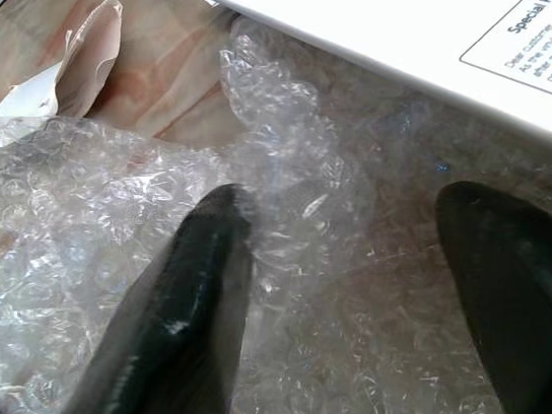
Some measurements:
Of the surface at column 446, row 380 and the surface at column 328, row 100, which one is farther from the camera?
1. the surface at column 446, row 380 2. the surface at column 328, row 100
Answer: 2
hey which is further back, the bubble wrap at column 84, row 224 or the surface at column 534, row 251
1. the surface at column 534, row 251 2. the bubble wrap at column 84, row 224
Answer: 2
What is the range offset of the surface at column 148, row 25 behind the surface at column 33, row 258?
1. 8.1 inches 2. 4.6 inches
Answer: 2
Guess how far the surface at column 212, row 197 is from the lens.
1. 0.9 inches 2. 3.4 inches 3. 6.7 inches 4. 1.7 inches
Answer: 2
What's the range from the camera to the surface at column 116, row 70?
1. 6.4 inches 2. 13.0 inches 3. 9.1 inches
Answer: 3
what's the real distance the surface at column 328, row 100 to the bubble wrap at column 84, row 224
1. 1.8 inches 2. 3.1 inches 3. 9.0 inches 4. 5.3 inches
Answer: 2
